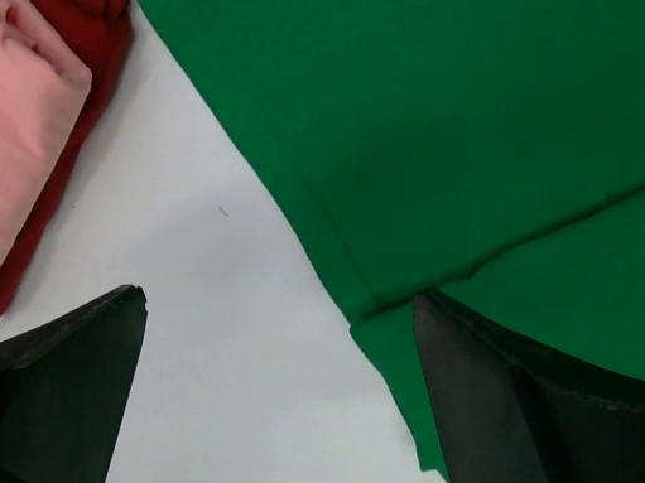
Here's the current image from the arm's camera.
I need the actual distance from point (73, 159) to point (643, 256), not the on-screen one. I need it in cm. A rough figure will do. Tell me briefly. Answer: Straight-line distance, point (73, 159) to point (643, 256): 29 cm.
Work out how far point (485, 170) is from the camera's viewpoint. I need it in cm. A rough figure will do. Answer in a sentence. Answer: The distance between the lens and point (485, 170) is 21 cm.
For this image, is point (357, 390) less than 60 cm away from the camera? (Y/N) Answer: Y
Tell me how far into the scene point (73, 159) sits, measured from the camera. I need it in cm. A rough figure will do. Answer in a sentence. Answer: From the look of it, point (73, 159) is 28 cm from the camera.
Seen from the camera, which is farther off, point (643, 256) or point (485, 405)? Answer in a sentence. Answer: When point (643, 256) and point (485, 405) are compared by camera distance, the farther is point (643, 256).
If I'm looking through this camera, how far away is point (10, 453) in cm? A rough figure will do. Answer in a sentence. Answer: The camera sees point (10, 453) at a depth of 8 cm.
Depth estimate for point (386, 117), please. I need it in cm. A rough figure will do. Answer in a sentence. Answer: The estimated depth of point (386, 117) from the camera is 22 cm.
Distance, point (357, 390) to point (386, 117) in cm? A rough figure will do. Answer in a sentence. Answer: Going straight from point (357, 390) to point (386, 117) covers 14 cm.
